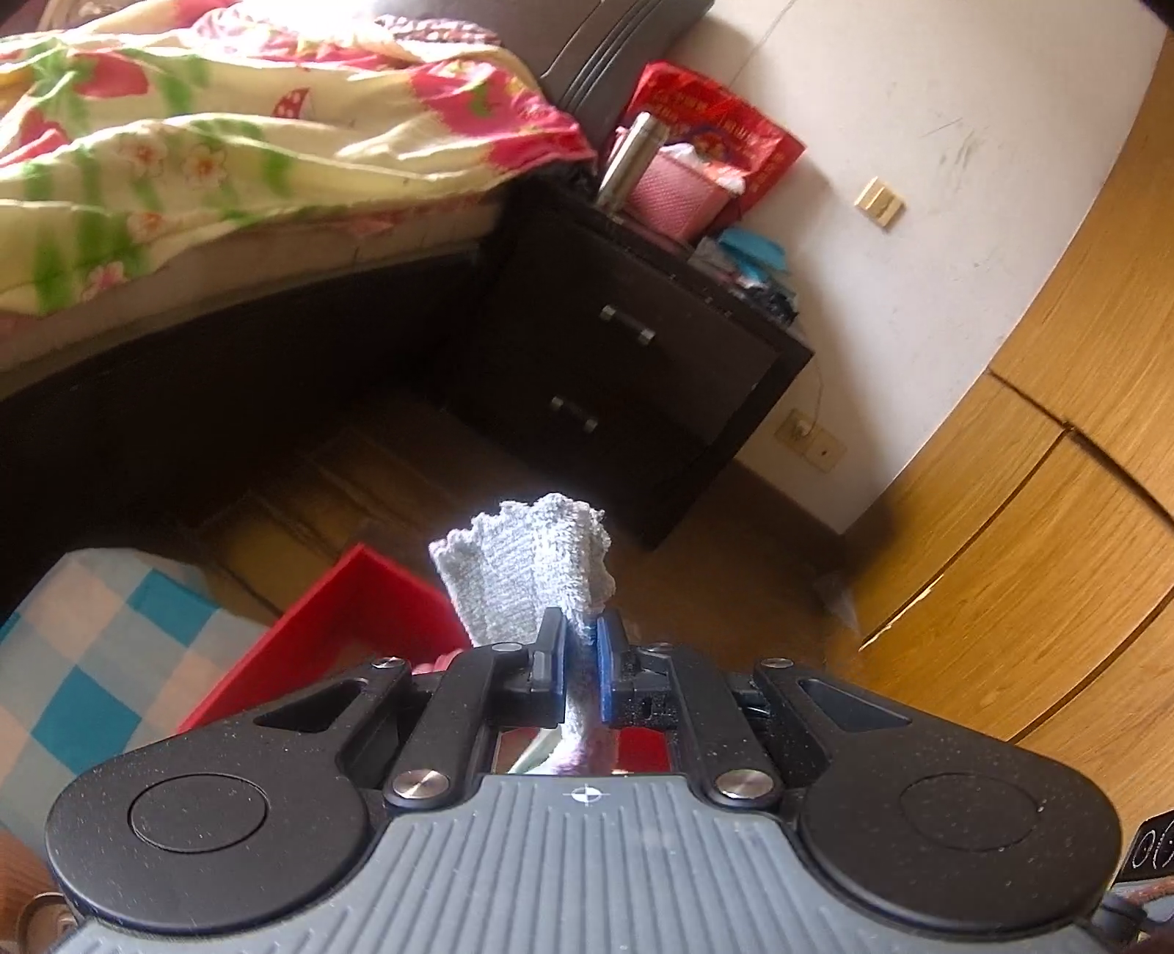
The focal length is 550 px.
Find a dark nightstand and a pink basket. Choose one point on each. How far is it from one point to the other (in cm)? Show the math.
Dark nightstand: pixel (621, 369), depth ≈ 86.1 cm
Pink basket: pixel (674, 197), depth ≈ 85.9 cm
Gap in the image plane ≈ 34.1 cm
Depth gap = 86.1 − 85.9 = 0.2 cm
Total distance = √(gap in the image plane² + depth gap²) = √(34.1² + 0.2²) = 34.1 cm
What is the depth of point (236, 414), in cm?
50.2
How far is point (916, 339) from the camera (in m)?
1.03
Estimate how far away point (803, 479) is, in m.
1.25
